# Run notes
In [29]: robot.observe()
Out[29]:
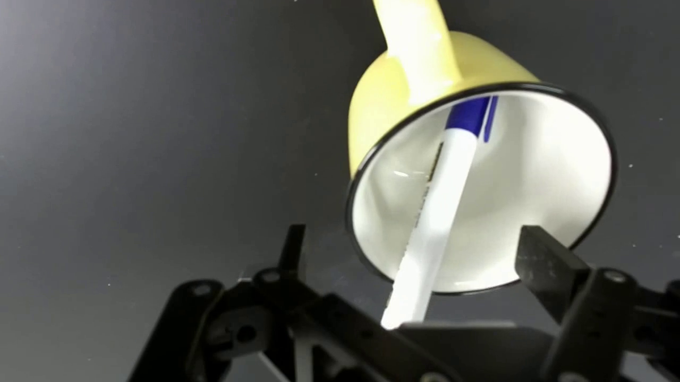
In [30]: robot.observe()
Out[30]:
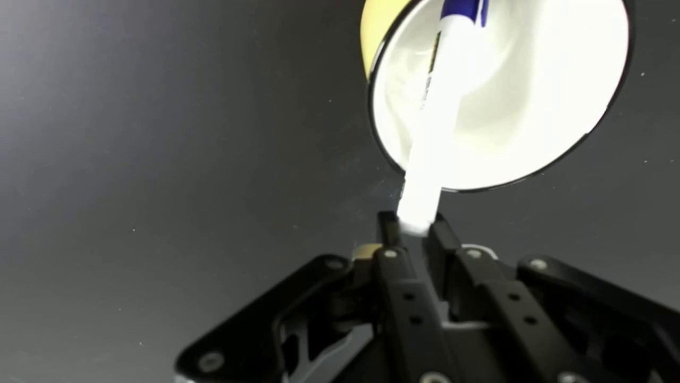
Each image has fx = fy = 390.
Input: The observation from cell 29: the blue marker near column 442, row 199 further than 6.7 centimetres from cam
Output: Yes.
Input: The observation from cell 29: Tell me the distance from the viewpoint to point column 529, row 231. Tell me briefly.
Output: 15.0 centimetres or so.
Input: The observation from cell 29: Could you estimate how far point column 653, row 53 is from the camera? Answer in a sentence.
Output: I'd say 20.1 centimetres.
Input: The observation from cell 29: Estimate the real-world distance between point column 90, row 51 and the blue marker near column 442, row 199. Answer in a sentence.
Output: It's about 18.3 centimetres.
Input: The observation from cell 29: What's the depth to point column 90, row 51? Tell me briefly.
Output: 19.3 centimetres from the camera.
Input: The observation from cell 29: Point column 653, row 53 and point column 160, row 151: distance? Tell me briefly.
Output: About 27.2 centimetres apart.
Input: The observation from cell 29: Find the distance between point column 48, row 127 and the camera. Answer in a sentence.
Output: Point column 48, row 127 sits about 21.6 centimetres away.
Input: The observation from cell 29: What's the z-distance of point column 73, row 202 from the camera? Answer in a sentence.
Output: That's 24.8 centimetres.
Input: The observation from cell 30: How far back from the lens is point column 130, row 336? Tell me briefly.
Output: Somewhere near 40.1 centimetres.
